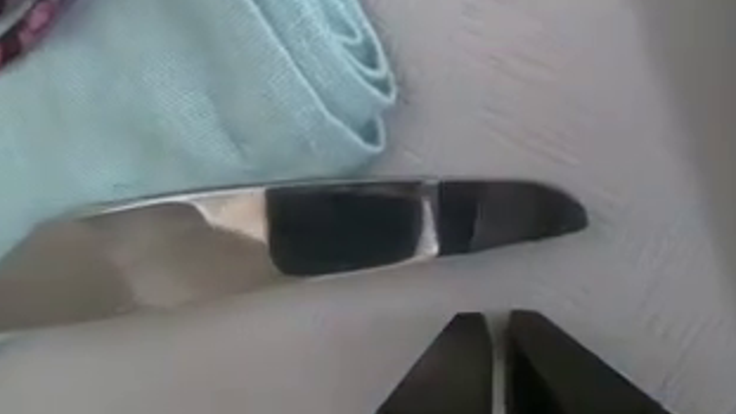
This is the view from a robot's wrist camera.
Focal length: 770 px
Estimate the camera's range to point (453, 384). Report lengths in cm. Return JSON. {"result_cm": 7.7}
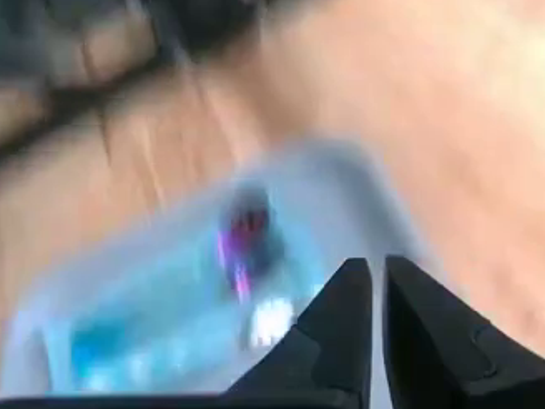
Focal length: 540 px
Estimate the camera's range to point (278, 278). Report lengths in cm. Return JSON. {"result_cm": 42.9}
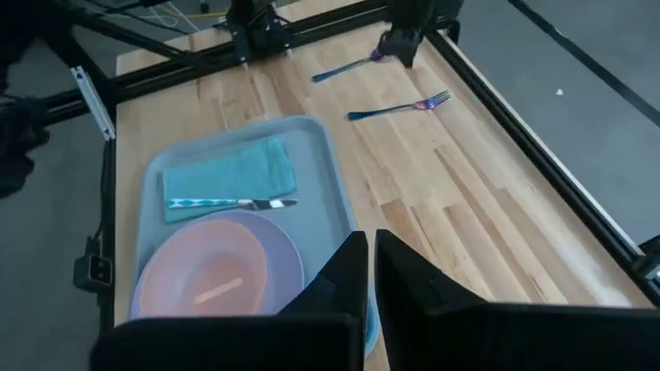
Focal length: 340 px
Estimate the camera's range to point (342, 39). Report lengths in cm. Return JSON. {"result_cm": 80.9}
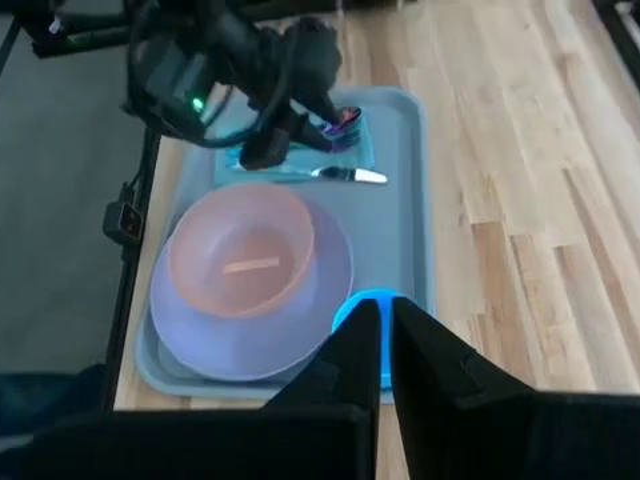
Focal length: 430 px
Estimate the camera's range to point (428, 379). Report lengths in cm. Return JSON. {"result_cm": 6.5}
